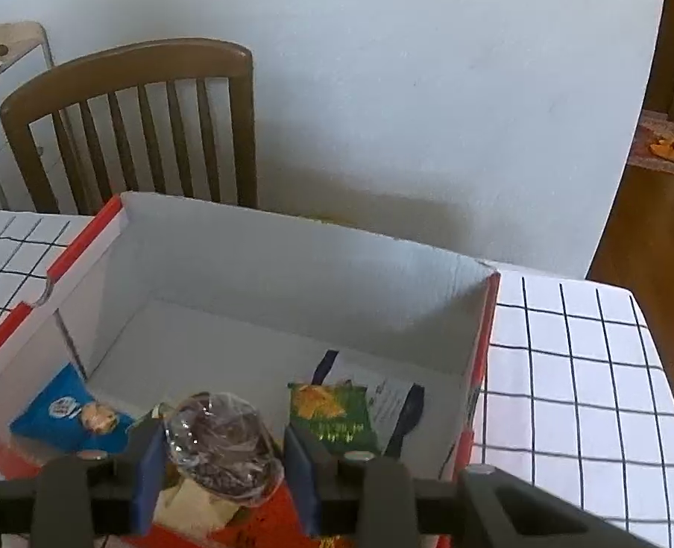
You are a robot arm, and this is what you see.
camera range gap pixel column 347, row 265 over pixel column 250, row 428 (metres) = 0.242
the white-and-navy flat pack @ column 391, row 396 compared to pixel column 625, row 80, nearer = white-and-navy flat pack @ column 391, row 396
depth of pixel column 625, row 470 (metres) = 0.354
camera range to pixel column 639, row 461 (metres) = 0.359
